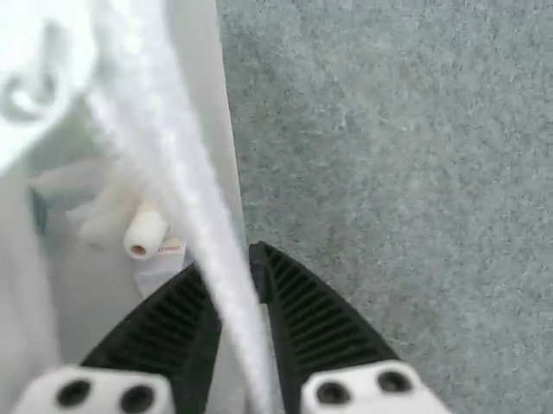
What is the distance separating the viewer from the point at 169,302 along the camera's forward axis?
0.101 metres

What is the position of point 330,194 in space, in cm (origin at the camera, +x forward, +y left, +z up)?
(28.4, -4.3, 0.6)

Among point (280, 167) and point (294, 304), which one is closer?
point (294, 304)

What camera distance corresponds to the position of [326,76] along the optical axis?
275 millimetres

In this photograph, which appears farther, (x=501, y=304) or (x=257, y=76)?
(x=501, y=304)

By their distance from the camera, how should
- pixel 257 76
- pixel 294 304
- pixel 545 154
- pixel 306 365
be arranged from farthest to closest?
pixel 545 154 > pixel 257 76 > pixel 294 304 > pixel 306 365

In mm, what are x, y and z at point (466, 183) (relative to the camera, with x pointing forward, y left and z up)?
(306, -151, 15)

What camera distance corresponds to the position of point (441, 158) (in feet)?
0.982

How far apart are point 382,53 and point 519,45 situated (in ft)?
0.380

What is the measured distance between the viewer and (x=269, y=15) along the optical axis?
10.37 inches

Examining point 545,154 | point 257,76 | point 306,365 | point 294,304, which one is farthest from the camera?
point 545,154

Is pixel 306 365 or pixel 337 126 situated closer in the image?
pixel 306 365

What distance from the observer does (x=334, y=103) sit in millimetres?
278

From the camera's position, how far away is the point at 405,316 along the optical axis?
0.306 metres

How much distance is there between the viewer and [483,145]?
306 mm

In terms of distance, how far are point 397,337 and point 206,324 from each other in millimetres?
250

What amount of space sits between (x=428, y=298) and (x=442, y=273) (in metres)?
0.023

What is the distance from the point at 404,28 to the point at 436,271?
0.184 meters

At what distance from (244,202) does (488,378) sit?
0.253 metres

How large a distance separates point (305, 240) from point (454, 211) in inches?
4.76

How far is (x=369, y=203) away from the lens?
0.954ft

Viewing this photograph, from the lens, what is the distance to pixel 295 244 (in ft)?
0.926

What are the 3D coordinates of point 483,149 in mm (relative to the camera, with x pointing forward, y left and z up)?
(306, -165, 41)
